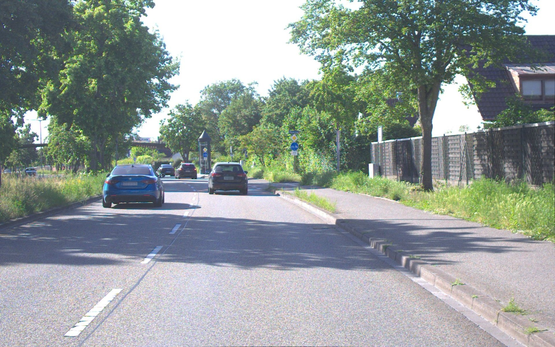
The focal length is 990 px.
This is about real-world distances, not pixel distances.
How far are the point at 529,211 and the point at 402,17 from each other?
47.8 ft

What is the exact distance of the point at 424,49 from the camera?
3143 centimetres

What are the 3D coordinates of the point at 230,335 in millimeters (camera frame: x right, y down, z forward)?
(-397, 1439, 8656)

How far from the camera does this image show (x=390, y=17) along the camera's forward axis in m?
30.5

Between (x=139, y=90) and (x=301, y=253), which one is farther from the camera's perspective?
(x=139, y=90)

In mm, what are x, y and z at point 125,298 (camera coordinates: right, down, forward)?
(-1668, 1412, 10964)

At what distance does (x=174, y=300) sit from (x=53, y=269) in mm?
3765

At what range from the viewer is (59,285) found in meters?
12.1

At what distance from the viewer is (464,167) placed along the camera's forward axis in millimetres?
37925

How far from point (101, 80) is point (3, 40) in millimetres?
39720

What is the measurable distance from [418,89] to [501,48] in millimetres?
3959

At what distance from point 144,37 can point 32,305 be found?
163 ft

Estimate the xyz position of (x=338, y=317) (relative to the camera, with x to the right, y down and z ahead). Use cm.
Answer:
(62, 144, 971)

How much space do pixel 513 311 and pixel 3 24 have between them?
16900 mm

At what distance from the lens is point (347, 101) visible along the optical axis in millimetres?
49750

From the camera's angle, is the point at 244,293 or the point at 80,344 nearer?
the point at 80,344

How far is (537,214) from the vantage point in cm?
1757

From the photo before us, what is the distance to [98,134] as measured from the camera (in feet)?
185

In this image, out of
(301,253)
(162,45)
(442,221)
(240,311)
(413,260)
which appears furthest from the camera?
(162,45)

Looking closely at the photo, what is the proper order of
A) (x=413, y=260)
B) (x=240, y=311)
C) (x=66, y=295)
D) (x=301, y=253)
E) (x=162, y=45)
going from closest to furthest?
(x=240, y=311)
(x=66, y=295)
(x=413, y=260)
(x=301, y=253)
(x=162, y=45)

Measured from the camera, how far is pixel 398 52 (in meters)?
29.6

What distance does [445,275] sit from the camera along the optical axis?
12219 mm

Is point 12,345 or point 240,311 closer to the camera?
point 12,345
